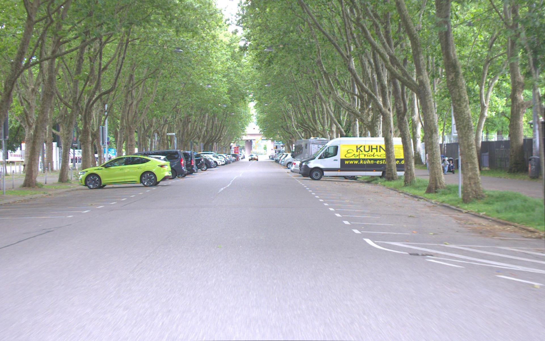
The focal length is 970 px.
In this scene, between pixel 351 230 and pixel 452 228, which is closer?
pixel 351 230

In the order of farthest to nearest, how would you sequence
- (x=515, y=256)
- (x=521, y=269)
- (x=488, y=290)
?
(x=515, y=256), (x=521, y=269), (x=488, y=290)

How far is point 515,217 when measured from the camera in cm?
2605

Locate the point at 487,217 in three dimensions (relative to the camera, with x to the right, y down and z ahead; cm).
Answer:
(627, 145, 2817)

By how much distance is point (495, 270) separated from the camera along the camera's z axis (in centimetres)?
1403

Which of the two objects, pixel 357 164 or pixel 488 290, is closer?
pixel 488 290

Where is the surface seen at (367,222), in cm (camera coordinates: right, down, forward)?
(235, 133, 2356)

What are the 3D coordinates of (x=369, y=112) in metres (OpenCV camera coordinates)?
(6.98, -3.80, 68.87)

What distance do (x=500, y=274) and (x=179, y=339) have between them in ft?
22.1

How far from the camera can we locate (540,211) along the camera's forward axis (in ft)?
88.2

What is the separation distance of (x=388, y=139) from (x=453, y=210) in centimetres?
2763

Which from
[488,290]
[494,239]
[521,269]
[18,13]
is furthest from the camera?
[18,13]

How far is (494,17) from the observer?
67.7 meters

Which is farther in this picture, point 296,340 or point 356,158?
point 356,158

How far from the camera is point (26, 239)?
60.3ft

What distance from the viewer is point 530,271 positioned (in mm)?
14055

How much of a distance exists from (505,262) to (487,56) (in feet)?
200

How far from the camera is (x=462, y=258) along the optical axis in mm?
15672

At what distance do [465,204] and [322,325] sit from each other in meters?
24.7

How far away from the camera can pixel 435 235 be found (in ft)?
67.5

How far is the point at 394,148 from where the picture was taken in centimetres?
5433

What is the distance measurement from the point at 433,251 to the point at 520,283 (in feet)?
14.3

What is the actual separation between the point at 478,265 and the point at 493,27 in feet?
199
